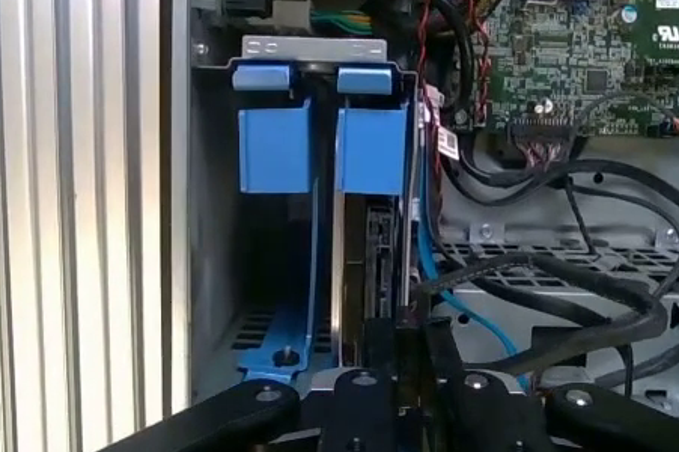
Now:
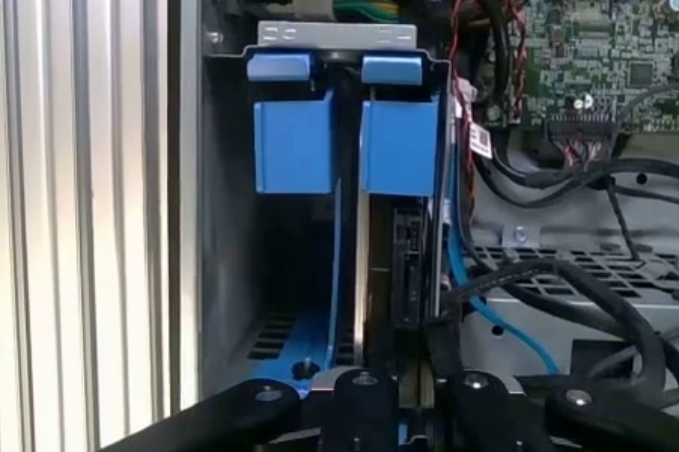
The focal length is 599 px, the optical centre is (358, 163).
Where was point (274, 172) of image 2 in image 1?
[257, 173]
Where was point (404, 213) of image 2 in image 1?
[376, 210]
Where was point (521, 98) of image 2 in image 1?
[486, 103]
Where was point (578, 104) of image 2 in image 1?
[539, 109]
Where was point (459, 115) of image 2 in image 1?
[428, 119]
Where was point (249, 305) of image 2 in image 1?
[231, 299]
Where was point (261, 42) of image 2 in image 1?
[244, 55]
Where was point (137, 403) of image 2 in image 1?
[119, 392]
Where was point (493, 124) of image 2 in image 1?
[460, 127]
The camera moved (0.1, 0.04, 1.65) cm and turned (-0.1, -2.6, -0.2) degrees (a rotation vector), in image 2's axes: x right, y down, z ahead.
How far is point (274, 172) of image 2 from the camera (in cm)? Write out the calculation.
Match in image 1: (257, 173)
Lens distortion: small
With the camera's turn undone = (257, 173) rotated by (0.1, 2.6, 0.2) degrees = (285, 172)
Parallax in x = 285 - 274 = 11 px
Pixels from centre = 285 - 358 = -73 px
Depth = (focal length * move right - pixels from centre * move ahead) / parallax = (599 * 0.1 - (-73) * 1.65) / 11 = (59.9 - (-120.45)) / 11 = 180.35 / 11 = 16.4 cm
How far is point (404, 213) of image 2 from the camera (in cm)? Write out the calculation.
Match in image 1: (376, 210)
Lens distortion: small
With the camera's turn undone = (376, 210) rotated by (0.1, 2.6, 0.2) degrees = (403, 209)
Parallax in y = 209 - 213 = -4 px, too small to triangulate
Estimated depth: about 17.5 cm
